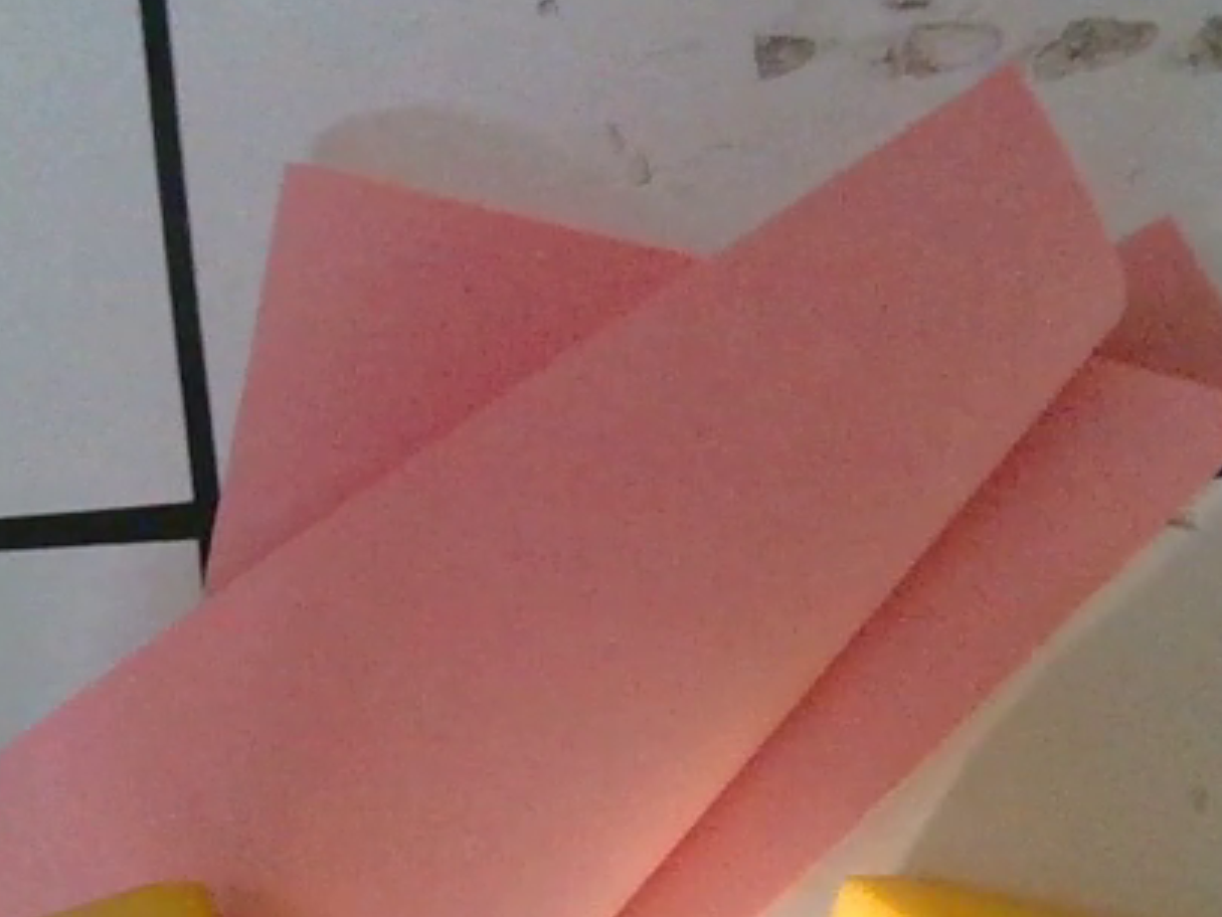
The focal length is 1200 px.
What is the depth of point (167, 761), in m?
0.103
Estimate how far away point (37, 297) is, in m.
0.132
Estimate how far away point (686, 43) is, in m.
0.092
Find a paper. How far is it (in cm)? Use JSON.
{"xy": [577, 496], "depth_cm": 9.0}
